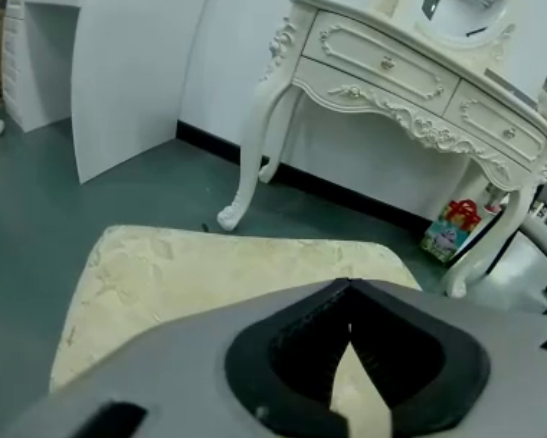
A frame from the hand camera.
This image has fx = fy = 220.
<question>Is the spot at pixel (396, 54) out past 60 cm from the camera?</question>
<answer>No</answer>
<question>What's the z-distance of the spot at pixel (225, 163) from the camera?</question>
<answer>About 114.6 cm</answer>
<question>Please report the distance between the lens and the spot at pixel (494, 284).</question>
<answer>About 84.2 cm</answer>
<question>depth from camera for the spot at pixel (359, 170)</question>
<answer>About 99.2 cm</answer>
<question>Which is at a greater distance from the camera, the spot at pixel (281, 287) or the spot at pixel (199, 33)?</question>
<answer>The spot at pixel (199, 33)</answer>
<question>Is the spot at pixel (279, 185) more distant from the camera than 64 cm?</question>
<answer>Yes</answer>
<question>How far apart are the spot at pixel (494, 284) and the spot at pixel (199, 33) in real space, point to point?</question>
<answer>About 208.8 cm</answer>
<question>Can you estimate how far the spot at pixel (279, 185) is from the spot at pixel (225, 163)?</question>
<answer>About 30.8 cm</answer>
